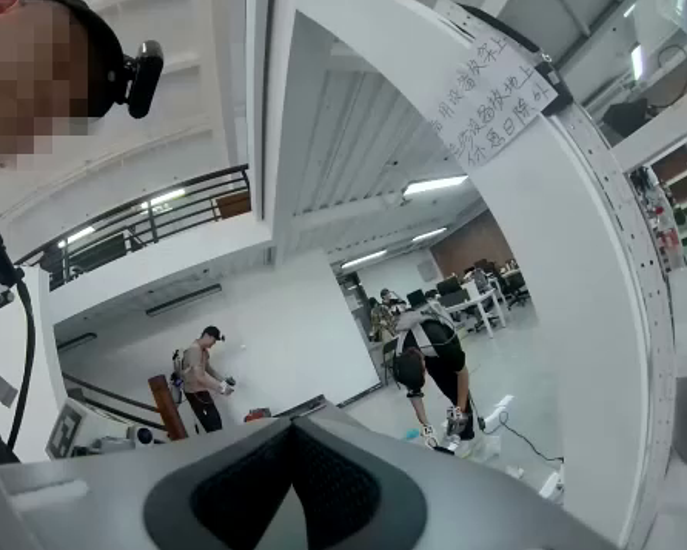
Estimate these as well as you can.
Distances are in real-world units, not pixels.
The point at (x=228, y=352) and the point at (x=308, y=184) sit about 2.7 meters from each other.
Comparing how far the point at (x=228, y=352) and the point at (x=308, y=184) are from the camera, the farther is the point at (x=228, y=352).
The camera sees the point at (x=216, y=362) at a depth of 3.0 meters.
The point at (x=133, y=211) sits 2.5 meters from the camera.
